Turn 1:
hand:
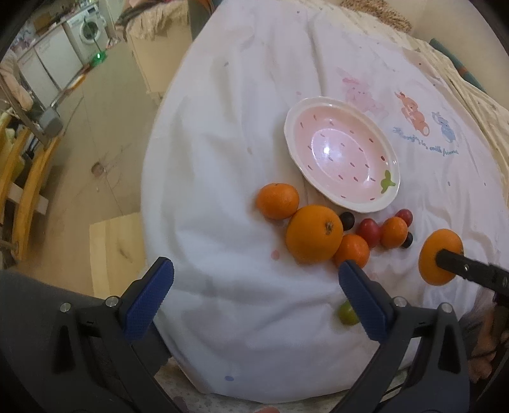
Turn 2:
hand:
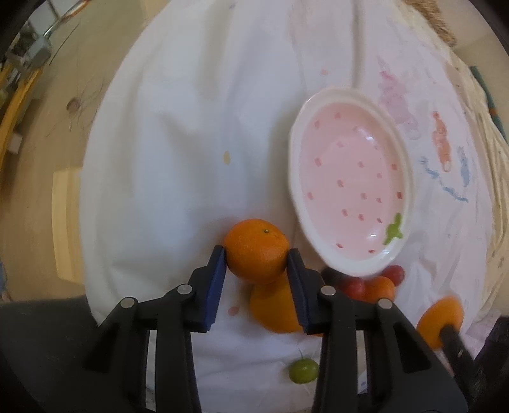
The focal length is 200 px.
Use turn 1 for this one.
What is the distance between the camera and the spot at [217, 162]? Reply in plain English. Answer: From where the picture was taken, the spot at [217, 162] is about 220 millimeters away.
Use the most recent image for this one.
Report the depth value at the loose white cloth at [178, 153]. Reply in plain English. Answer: The z-distance from the camera to the loose white cloth at [178, 153] is 131 millimeters.
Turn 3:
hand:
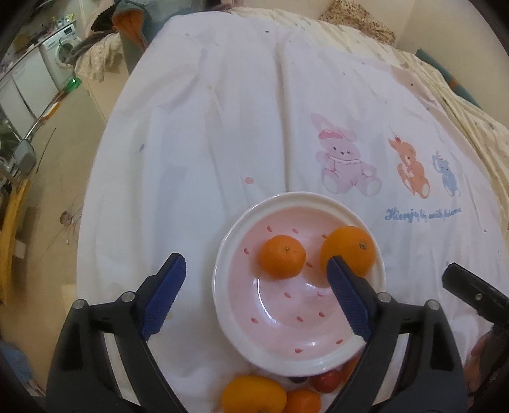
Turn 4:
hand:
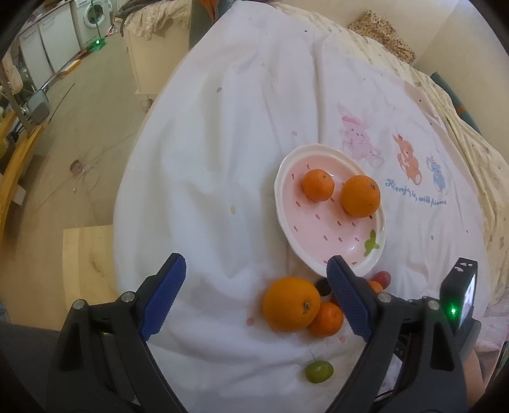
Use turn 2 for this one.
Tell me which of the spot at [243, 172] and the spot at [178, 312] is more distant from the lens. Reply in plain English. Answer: Ranking the spot at [243, 172] and the spot at [178, 312] by depth, the farther comes out as the spot at [243, 172].
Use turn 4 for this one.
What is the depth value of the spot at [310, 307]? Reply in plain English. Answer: The range from the camera to the spot at [310, 307] is 167 millimeters.
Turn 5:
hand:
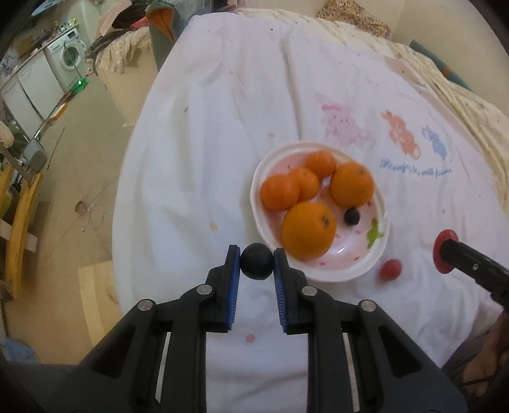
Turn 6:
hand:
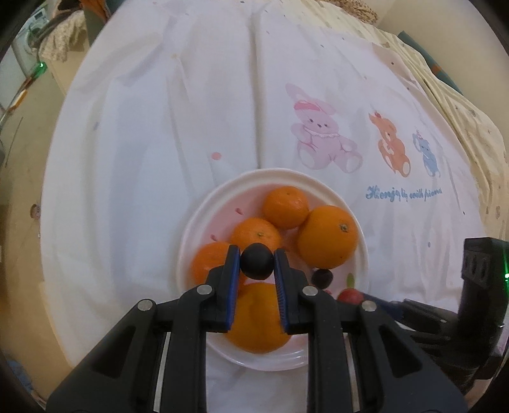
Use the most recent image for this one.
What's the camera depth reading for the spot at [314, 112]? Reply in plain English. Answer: From the lens, the spot at [314, 112] is about 265 millimeters away.
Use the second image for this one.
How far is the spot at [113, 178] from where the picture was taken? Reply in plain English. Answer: From the lens, the spot at [113, 178] is about 132 millimeters away.
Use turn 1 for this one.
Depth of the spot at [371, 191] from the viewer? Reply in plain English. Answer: From where the picture was taken, the spot at [371, 191] is about 252 millimeters away.
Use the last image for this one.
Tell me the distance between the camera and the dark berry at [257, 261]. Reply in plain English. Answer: The scene depth at the dark berry at [257, 261] is 112 millimeters.
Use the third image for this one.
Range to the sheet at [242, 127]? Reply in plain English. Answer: From where the picture was taken, the sheet at [242, 127] is about 265 millimeters away.
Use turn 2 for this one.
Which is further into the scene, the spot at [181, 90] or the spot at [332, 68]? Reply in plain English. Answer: As for the spot at [181, 90] and the spot at [332, 68], the farther away is the spot at [332, 68].
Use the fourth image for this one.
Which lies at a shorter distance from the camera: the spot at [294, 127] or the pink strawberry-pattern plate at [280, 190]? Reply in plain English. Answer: When the spot at [294, 127] and the pink strawberry-pattern plate at [280, 190] are compared by distance to the camera, the closer is the pink strawberry-pattern plate at [280, 190].
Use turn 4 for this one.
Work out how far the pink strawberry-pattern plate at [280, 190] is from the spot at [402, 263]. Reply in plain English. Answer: As the crow flies, the pink strawberry-pattern plate at [280, 190] to the spot at [402, 263] is 257 millimeters.
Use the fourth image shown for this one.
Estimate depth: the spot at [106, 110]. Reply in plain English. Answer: In camera coordinates, the spot at [106, 110] has a depth of 791 millimeters.
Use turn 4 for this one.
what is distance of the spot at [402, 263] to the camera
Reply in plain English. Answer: The distance from the camera to the spot at [402, 263] is 260 millimeters.
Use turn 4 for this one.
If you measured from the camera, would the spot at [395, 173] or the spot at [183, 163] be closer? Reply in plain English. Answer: Comparing the spot at [395, 173] with the spot at [183, 163], the nearer to the camera is the spot at [183, 163].
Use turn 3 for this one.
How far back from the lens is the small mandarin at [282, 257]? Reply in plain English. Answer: The scene depth at the small mandarin at [282, 257] is 177 millimeters.
